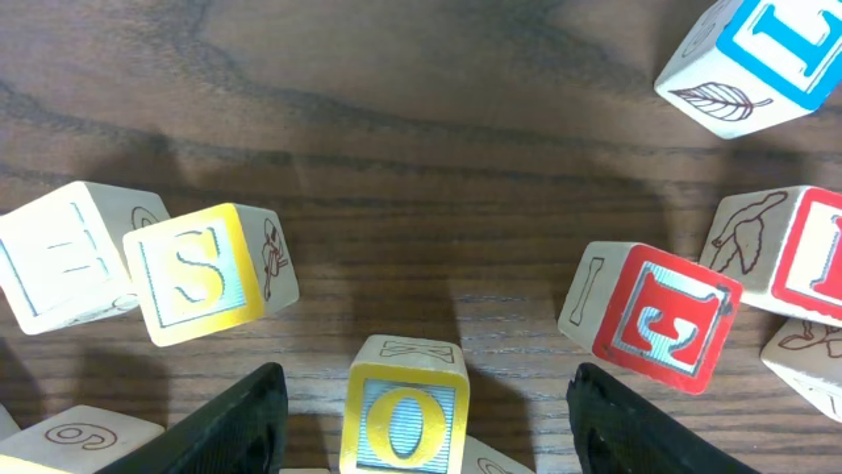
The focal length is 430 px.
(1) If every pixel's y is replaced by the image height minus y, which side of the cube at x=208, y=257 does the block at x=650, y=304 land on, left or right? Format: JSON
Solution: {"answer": "right"}
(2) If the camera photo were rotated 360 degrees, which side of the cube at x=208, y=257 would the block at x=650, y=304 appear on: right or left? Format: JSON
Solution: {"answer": "right"}
